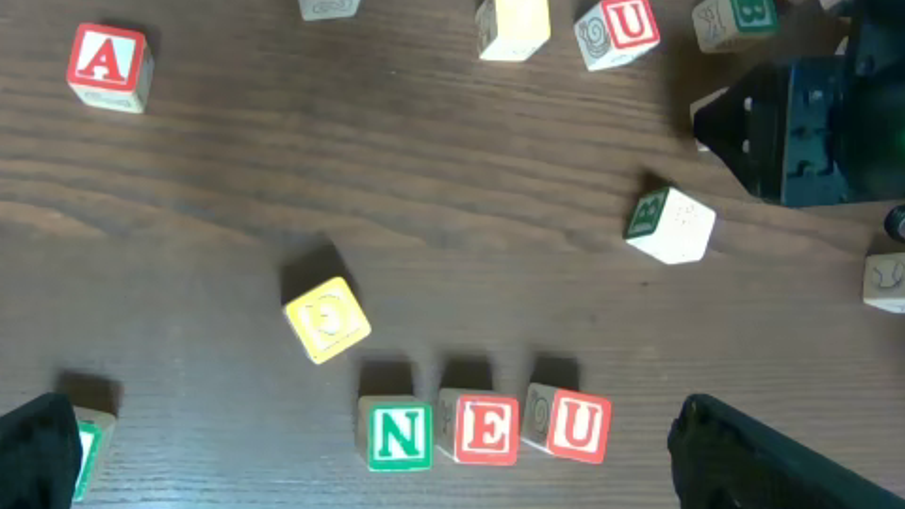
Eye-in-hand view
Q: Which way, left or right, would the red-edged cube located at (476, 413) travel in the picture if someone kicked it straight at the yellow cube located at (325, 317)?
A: left
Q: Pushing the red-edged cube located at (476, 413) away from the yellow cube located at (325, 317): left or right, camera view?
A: right
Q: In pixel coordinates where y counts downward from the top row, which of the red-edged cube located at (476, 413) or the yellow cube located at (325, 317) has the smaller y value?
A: the yellow cube
